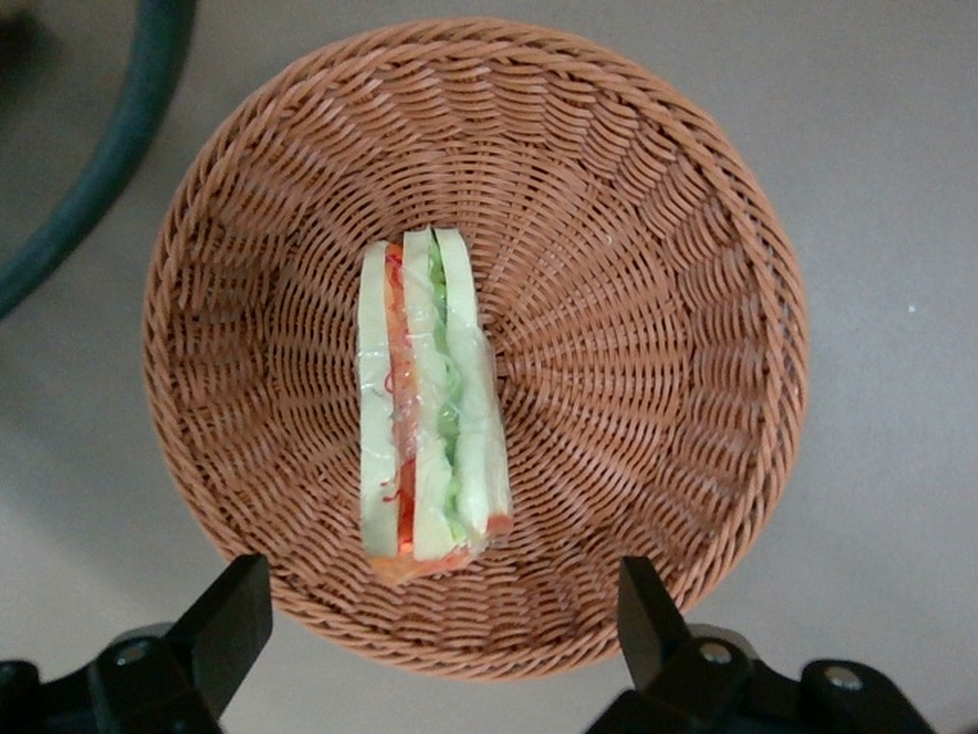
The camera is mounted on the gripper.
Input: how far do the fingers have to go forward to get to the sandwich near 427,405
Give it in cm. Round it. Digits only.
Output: 6
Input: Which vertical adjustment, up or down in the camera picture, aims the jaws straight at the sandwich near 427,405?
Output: up
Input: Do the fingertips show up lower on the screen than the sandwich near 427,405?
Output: yes
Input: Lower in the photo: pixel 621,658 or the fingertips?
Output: pixel 621,658
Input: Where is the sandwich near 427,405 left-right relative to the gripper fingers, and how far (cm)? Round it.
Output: 1 left
